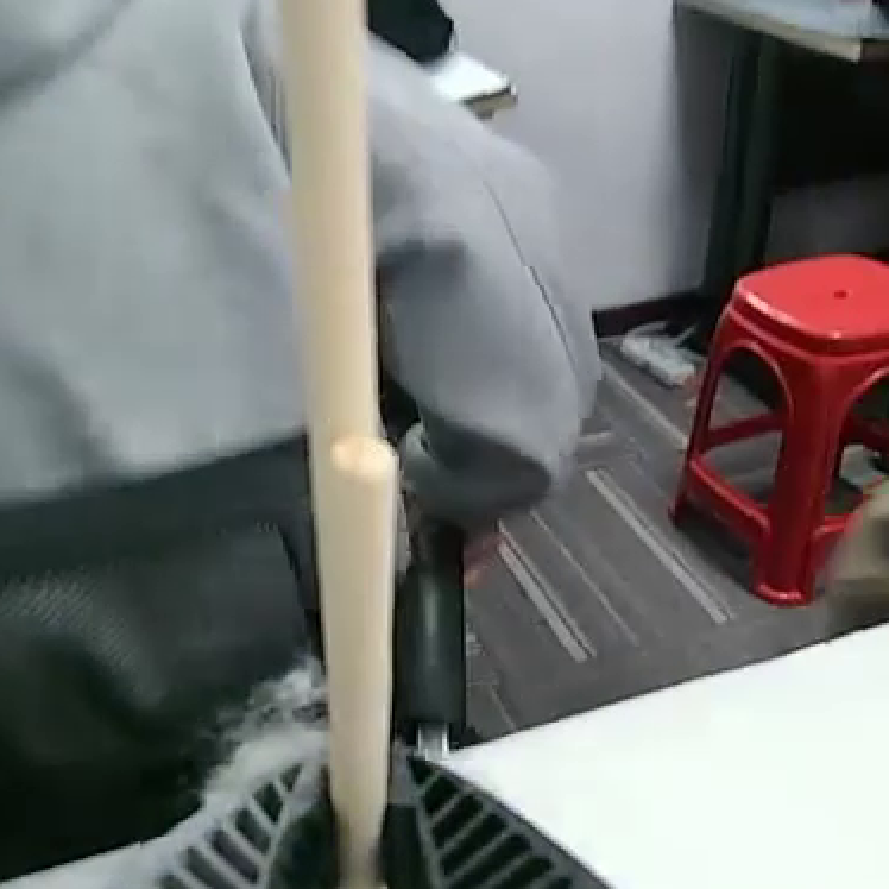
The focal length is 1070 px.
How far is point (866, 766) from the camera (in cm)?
48.2
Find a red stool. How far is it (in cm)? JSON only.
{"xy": [821, 319], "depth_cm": 169.9}
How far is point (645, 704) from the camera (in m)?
0.523
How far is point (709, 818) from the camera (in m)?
0.467
